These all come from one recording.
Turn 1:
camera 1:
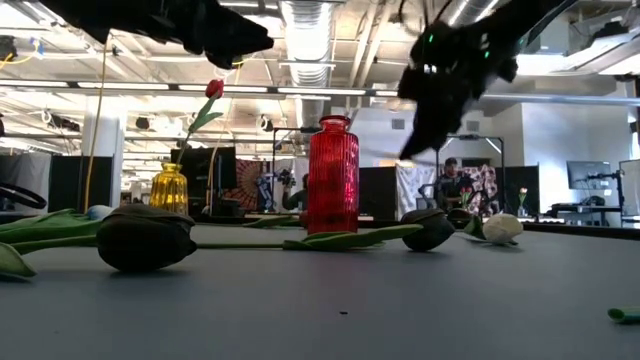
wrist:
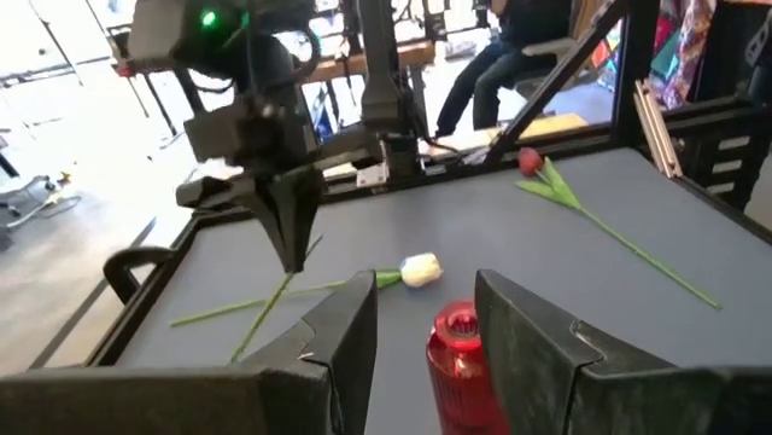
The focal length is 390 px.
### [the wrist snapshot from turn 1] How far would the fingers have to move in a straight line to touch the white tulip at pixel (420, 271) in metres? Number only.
0.330

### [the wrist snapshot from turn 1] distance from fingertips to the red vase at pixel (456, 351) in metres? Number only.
0.128

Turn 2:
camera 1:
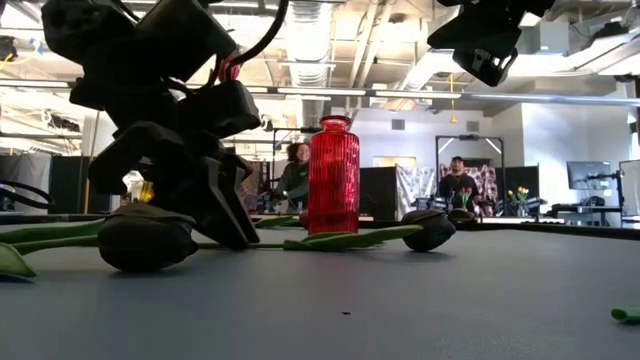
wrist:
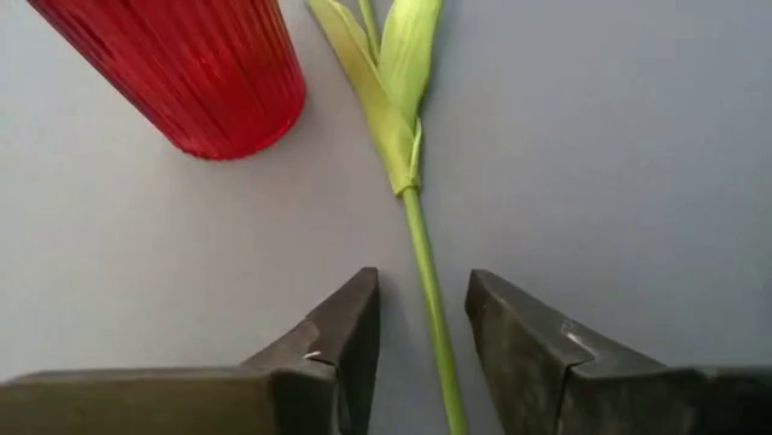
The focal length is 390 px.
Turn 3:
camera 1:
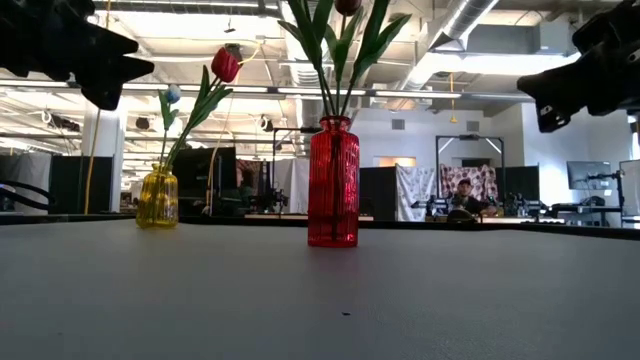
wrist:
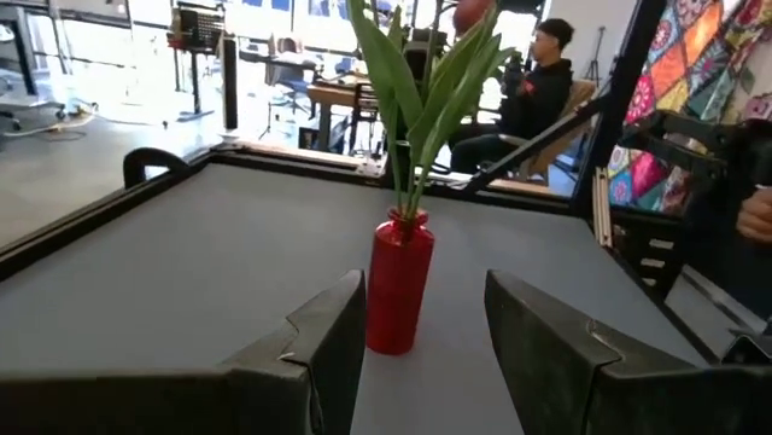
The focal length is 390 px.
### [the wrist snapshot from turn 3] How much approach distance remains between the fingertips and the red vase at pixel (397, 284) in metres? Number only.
0.194

